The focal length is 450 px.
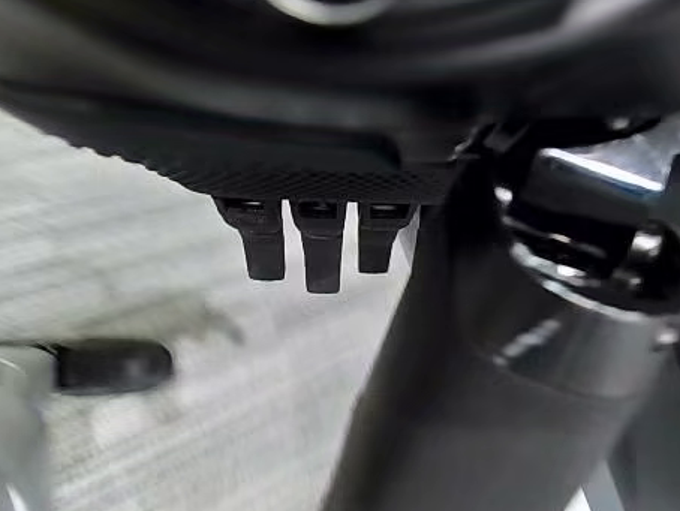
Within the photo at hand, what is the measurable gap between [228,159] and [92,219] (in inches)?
23.60

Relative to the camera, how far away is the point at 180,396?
0.599m

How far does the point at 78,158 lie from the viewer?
0.603m

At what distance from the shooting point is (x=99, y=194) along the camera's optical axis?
0.604m

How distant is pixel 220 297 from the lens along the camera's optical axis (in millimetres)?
639

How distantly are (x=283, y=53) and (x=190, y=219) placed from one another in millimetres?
620

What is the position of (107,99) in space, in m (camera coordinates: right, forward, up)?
(-0.027, 0.058, 0.018)

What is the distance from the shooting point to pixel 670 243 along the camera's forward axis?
0.224 feet

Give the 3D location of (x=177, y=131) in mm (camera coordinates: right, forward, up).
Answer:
(-21, 63, 16)

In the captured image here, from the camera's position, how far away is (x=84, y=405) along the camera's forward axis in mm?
559

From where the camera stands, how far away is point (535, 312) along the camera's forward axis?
0.063 m

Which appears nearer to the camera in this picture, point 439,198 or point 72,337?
point 439,198

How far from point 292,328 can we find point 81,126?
619 mm

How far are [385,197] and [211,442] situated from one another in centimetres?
60.5

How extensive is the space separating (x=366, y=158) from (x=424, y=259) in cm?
2.3

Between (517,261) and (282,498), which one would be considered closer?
(517,261)

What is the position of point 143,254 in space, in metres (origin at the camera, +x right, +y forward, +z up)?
(-0.250, 0.610, 0.001)

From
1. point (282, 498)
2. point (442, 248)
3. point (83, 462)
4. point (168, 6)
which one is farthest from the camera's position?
point (282, 498)

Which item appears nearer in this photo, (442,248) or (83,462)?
(442,248)

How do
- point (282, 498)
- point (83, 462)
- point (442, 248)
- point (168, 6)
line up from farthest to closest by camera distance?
point (282, 498) → point (83, 462) → point (442, 248) → point (168, 6)

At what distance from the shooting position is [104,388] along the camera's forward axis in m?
0.528

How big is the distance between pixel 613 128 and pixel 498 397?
4.3cm

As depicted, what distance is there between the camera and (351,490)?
0.099 meters
